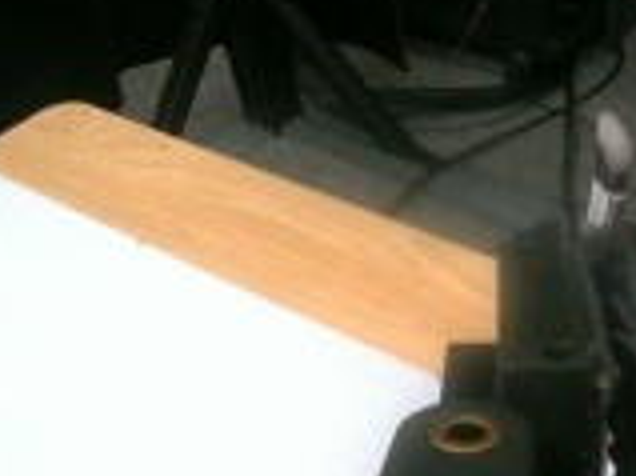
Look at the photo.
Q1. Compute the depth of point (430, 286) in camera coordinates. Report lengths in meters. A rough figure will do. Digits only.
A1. 0.47

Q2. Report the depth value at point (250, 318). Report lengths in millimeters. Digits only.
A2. 447

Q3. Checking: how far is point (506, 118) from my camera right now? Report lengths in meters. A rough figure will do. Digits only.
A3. 1.63

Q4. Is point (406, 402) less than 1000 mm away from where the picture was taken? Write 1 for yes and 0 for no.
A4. 1

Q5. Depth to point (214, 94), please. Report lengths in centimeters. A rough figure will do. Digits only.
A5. 186

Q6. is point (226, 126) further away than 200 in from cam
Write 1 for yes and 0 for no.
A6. 0

